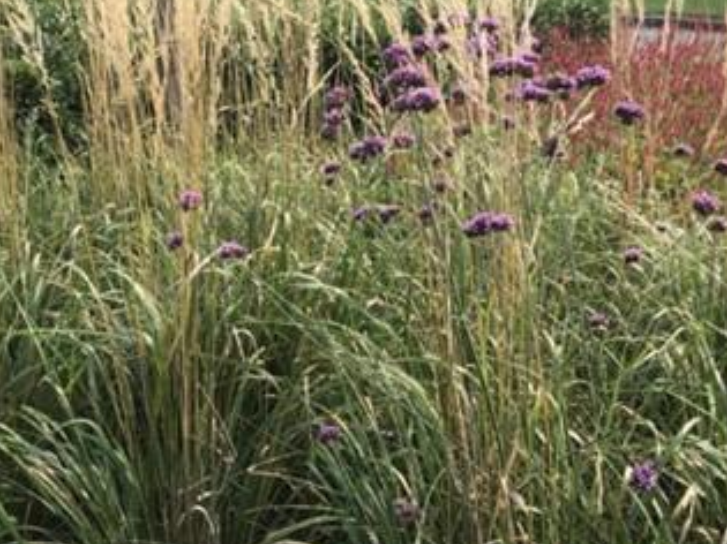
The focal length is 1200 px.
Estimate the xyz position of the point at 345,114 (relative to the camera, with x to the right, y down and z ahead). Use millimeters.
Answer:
(-52, -436, 3310)

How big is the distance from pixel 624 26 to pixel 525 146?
1.55 m

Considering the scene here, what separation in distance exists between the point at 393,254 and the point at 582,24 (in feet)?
17.5

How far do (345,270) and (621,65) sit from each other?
1.48m

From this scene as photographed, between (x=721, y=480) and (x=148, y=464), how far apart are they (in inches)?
42.4

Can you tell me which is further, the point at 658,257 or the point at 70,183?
the point at 70,183

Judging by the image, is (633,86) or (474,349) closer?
(474,349)

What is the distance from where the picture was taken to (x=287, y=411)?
2.44 m

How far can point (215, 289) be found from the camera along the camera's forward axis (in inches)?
102

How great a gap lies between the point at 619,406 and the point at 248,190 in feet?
4.31

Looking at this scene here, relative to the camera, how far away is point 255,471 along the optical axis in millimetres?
2254

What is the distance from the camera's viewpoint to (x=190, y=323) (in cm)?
244

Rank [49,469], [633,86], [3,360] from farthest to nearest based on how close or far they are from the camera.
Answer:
[633,86]
[3,360]
[49,469]

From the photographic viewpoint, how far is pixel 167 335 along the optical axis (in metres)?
2.42

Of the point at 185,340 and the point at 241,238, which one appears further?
the point at 241,238

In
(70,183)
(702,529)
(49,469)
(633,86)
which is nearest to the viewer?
(702,529)

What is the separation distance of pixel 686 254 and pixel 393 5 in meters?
0.93

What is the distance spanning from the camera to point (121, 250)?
3001 millimetres

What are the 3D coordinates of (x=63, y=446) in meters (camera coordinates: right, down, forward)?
(-0.59, 0.34, 2.34)

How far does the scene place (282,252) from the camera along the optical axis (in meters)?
2.86

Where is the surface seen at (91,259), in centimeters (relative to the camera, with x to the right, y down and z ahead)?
(-68, -3, 296)

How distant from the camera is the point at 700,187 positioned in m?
3.57

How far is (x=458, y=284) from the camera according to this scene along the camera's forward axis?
88.4 inches
